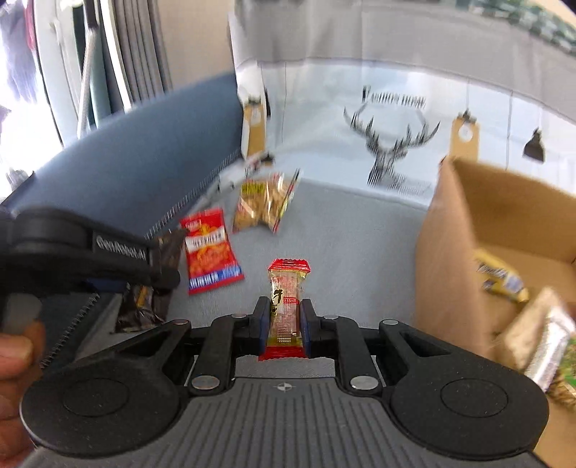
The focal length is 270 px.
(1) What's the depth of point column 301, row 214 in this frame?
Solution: 37.9 cm
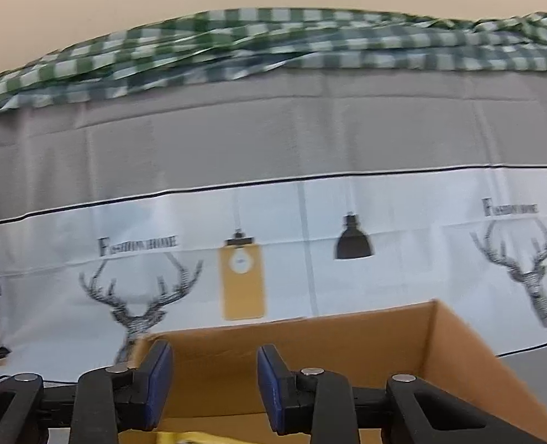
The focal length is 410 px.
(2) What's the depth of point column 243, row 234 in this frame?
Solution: 61.0 cm
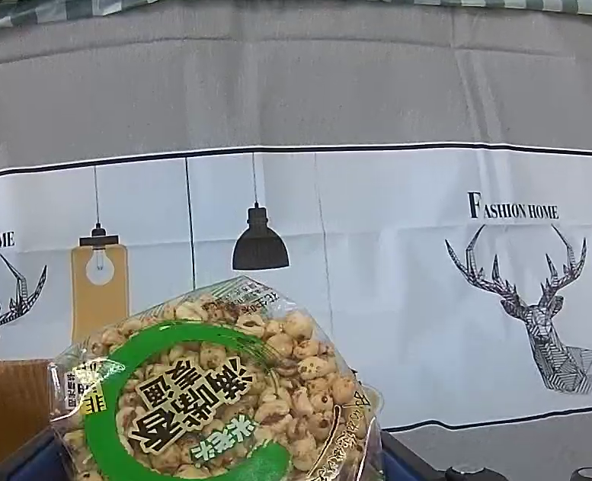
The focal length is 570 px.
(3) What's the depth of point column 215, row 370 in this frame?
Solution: 11.7 cm
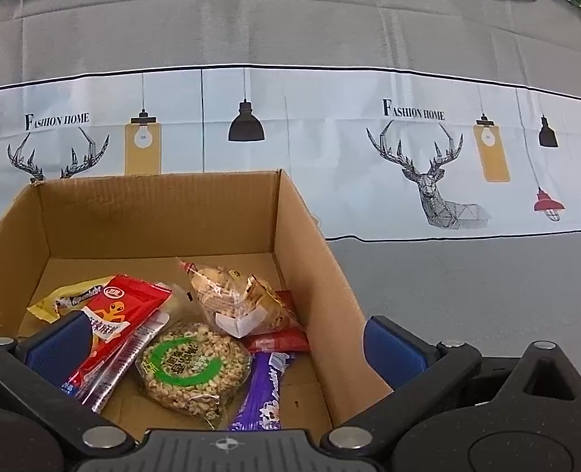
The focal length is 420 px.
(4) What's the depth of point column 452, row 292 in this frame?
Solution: 47.9 cm
